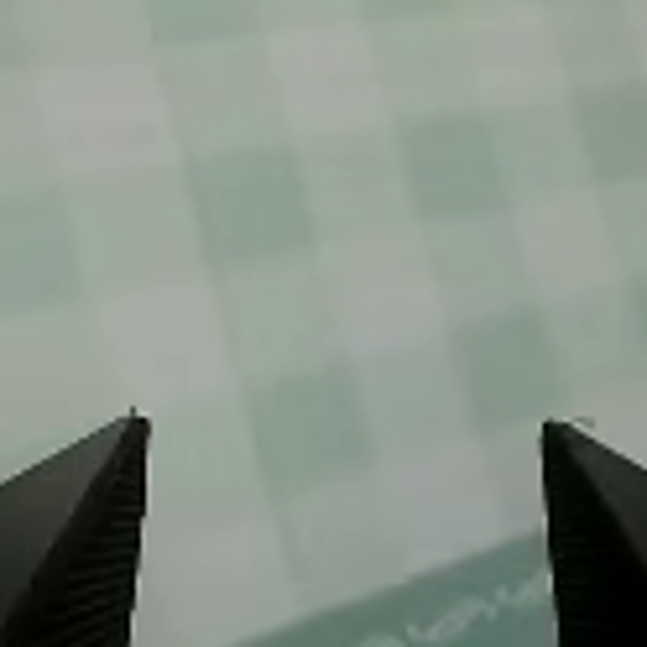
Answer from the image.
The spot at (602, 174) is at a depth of 46.0 cm.
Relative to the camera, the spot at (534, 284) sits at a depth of 43.9 cm.
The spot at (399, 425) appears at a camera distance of 40.7 cm.
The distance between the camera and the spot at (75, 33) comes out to 38.5 cm.
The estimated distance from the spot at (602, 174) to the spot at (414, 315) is 10.0 cm.
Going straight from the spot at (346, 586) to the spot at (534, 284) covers 12.6 cm.
